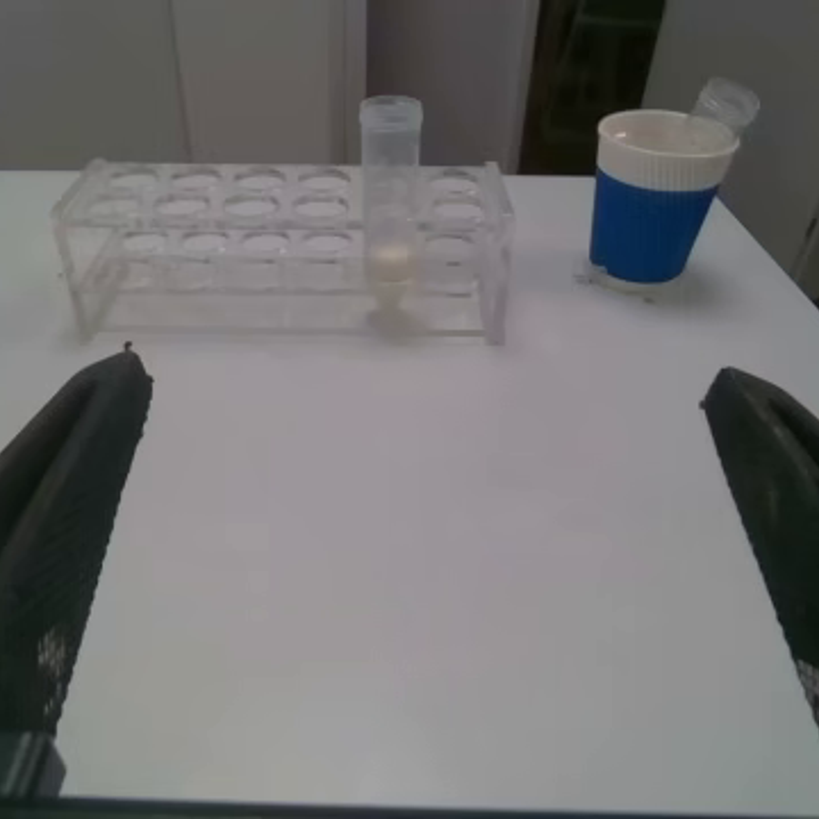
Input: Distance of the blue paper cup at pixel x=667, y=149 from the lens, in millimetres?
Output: I'd estimate 436mm.
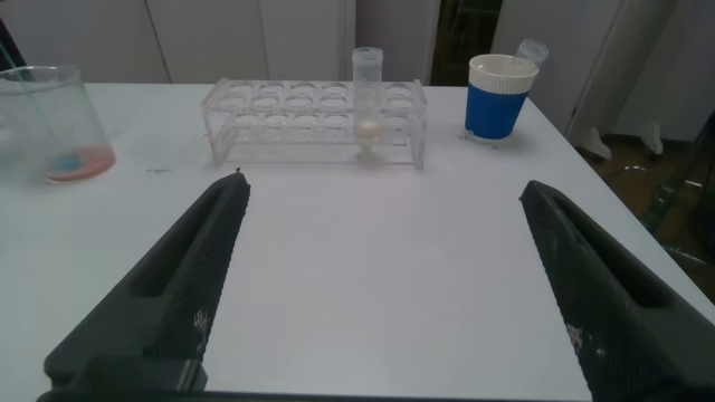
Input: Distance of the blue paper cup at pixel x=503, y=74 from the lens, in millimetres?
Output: I'd estimate 436mm.
